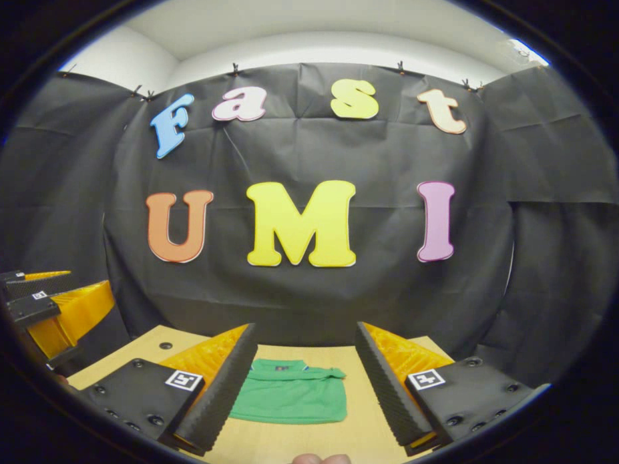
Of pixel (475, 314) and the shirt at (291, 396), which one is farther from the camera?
pixel (475, 314)
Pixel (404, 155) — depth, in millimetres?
677mm
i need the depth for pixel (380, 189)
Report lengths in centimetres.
67.7cm
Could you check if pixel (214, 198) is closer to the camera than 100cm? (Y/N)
Y
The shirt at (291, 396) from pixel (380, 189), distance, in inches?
29.5in
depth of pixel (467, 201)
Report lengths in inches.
24.9in
